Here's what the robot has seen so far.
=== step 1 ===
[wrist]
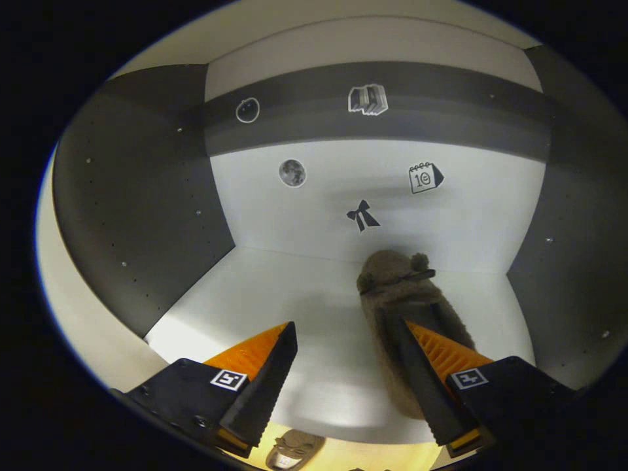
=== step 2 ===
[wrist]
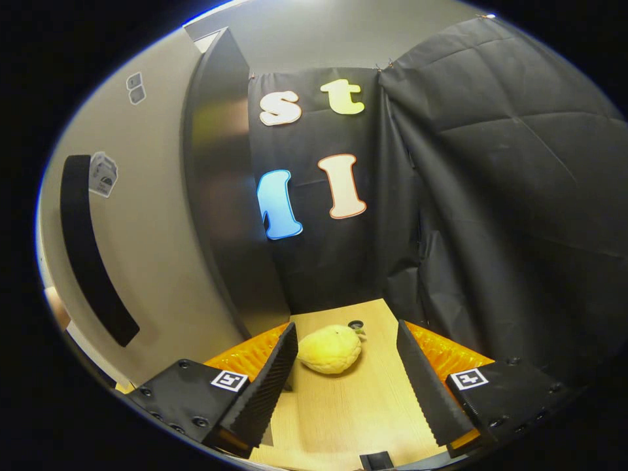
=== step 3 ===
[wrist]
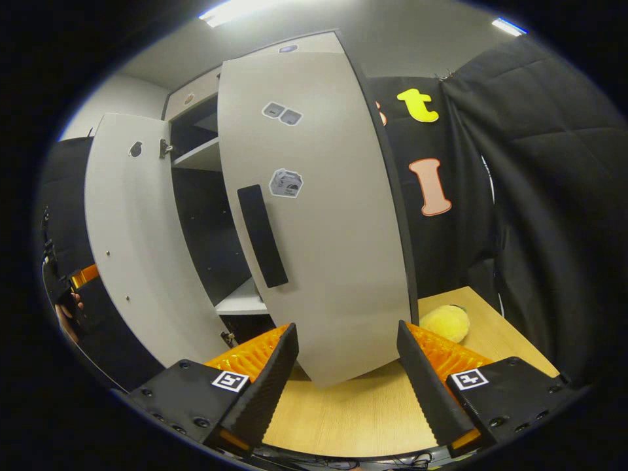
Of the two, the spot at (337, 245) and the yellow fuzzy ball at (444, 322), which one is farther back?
The yellow fuzzy ball at (444, 322).
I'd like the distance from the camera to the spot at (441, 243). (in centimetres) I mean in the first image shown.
About 24.3 cm.
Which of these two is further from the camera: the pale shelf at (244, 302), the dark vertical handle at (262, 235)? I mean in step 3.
The pale shelf.
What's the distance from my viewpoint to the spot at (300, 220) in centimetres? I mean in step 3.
About 29.5 cm.
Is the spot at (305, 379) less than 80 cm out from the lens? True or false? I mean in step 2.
True.
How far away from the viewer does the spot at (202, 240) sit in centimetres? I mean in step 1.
About 32.5 cm.
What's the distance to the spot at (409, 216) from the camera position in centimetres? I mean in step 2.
About 82.8 cm.
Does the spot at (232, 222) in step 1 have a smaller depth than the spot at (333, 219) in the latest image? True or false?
False.
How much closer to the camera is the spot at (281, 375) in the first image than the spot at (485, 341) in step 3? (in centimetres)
29.3 cm.
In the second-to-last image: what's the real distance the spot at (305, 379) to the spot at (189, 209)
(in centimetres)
About 55.3 cm.
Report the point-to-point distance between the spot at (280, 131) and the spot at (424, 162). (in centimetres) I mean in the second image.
About 61.7 cm.
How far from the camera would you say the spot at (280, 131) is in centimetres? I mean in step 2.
About 80.0 cm.
